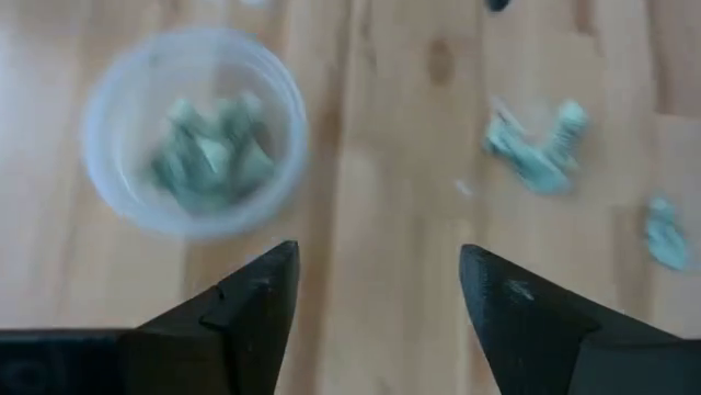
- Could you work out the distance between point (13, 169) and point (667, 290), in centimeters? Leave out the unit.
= 41.5
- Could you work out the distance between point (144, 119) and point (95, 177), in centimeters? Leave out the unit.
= 4.6
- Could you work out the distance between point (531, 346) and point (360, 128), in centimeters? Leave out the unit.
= 18.1
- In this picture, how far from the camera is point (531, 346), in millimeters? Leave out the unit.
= 72
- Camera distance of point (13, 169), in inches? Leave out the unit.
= 8.4
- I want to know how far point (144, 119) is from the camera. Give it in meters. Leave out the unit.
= 0.224
